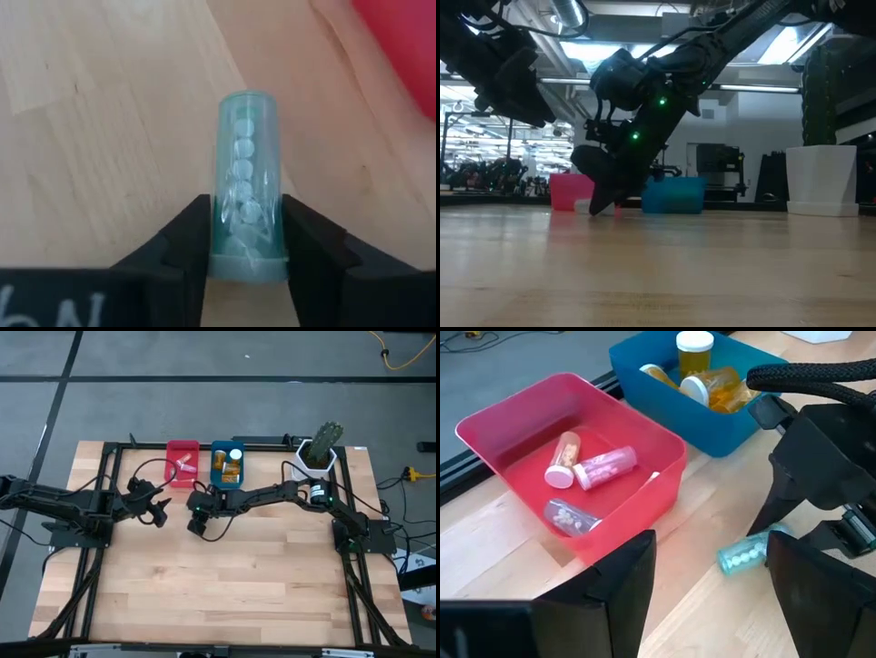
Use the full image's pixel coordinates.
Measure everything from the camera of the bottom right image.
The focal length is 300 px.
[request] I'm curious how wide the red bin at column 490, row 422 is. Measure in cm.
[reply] 18.6 centimeters.
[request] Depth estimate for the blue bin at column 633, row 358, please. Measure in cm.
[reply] 36.6 centimeters.
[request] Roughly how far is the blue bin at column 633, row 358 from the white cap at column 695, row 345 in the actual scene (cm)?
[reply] 7.9 centimeters.
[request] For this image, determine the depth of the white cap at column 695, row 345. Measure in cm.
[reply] 35.5 centimeters.
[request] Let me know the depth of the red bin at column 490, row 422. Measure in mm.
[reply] 278 millimeters.
